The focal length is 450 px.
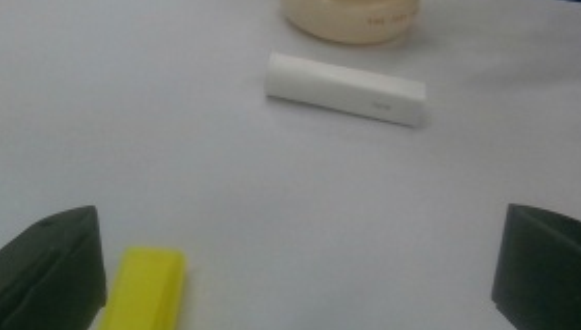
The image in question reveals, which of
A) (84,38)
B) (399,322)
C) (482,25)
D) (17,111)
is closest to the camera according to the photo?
(399,322)

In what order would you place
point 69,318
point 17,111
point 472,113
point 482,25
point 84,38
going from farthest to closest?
point 482,25
point 84,38
point 472,113
point 17,111
point 69,318

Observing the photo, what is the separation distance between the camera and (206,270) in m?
0.175

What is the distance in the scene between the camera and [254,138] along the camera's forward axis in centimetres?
24.1

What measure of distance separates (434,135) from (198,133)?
0.131 meters

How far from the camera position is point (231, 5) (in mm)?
364

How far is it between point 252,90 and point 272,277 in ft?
0.440

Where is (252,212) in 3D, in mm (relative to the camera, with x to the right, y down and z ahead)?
(-18, 22, 201)

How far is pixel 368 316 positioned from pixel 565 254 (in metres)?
0.101

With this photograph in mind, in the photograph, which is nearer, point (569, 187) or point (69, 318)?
point (69, 318)

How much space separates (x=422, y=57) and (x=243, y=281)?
0.740 feet

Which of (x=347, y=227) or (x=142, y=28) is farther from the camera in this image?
(x=142, y=28)

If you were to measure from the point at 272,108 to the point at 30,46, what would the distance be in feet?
0.553

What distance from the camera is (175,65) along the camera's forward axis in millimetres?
288

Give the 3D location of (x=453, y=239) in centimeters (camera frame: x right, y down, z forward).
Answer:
(7.2, 3.3, 20.3)

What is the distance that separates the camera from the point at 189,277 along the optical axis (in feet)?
0.563

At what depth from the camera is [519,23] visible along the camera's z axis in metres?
0.388

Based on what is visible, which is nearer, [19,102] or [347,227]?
[347,227]

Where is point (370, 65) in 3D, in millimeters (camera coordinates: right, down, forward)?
(53, -66, 312)

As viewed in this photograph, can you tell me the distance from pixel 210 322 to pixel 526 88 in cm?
26.0

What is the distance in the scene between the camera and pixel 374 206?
213 millimetres

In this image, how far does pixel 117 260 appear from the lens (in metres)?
0.174

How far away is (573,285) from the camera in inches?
3.02
